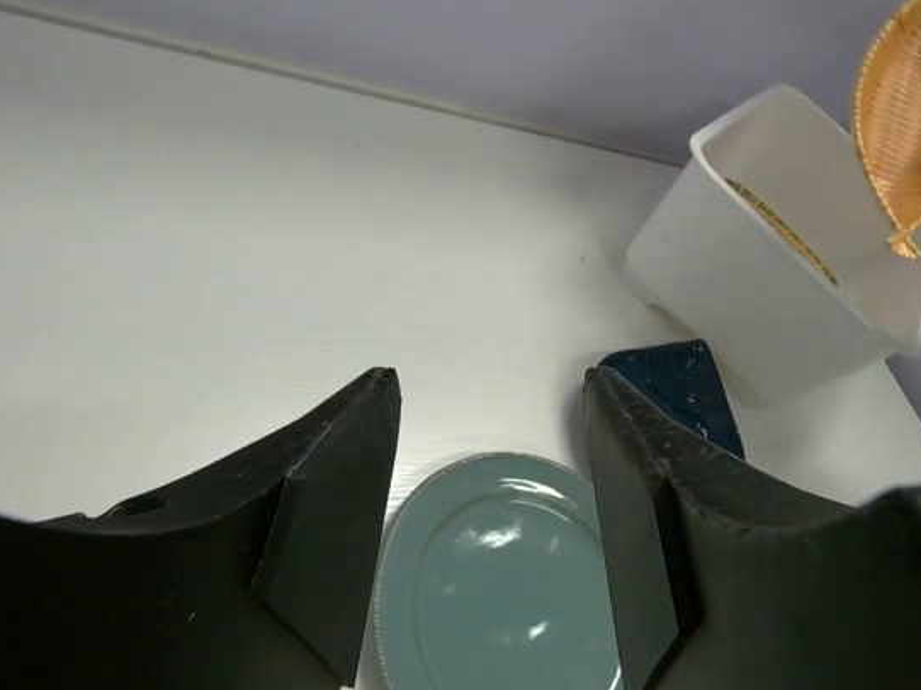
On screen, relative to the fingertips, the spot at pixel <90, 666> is lower.
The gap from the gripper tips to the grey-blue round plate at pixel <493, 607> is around 0.333 meters.
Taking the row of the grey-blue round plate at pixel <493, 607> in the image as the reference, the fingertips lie above it.
